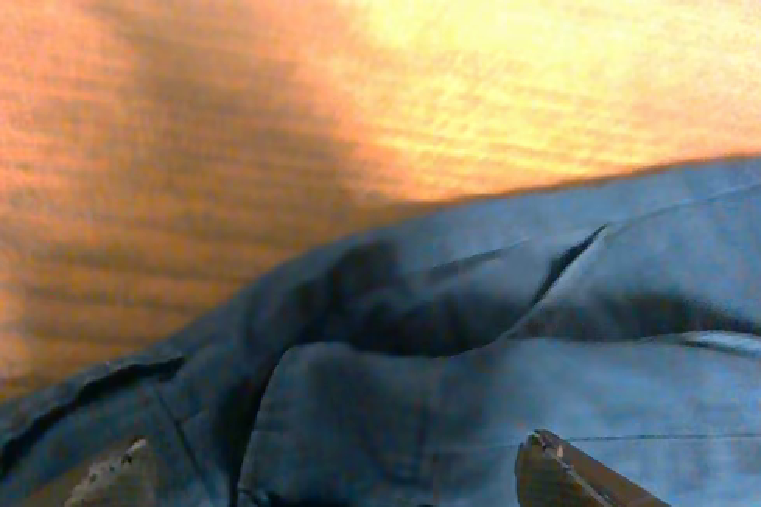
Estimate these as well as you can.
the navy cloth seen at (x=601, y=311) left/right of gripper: Right.
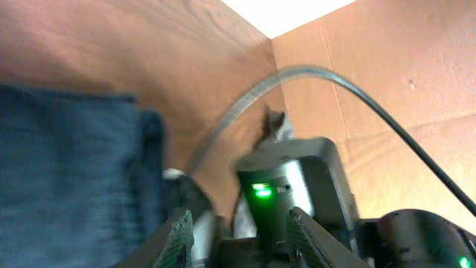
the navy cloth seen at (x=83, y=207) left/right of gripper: Left.
